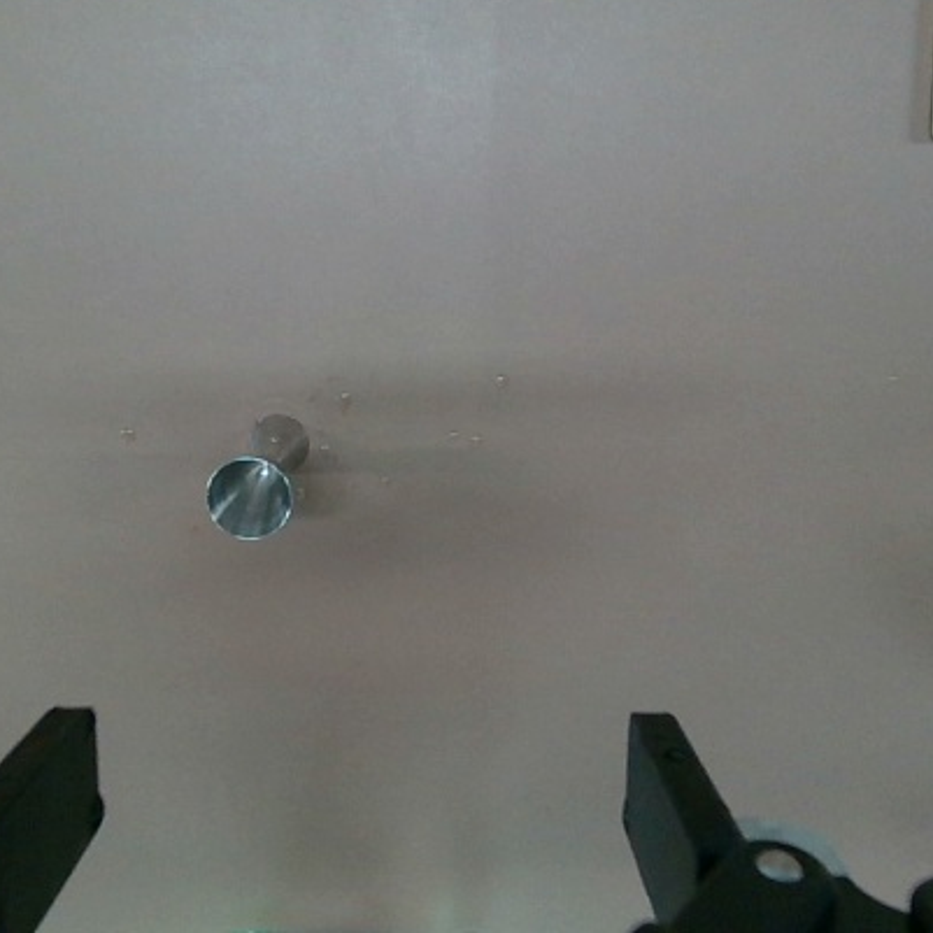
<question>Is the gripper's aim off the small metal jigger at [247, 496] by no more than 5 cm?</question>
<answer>No.</answer>
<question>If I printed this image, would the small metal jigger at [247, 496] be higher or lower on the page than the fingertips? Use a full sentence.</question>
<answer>The small metal jigger at [247, 496] is higher in the image.</answer>
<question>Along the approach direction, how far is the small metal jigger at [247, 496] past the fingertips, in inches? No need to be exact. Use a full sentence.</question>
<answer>Counting only the direction the gripper points, the small metal jigger at [247, 496] is ahead of the jaw tips by 13 in.</answer>
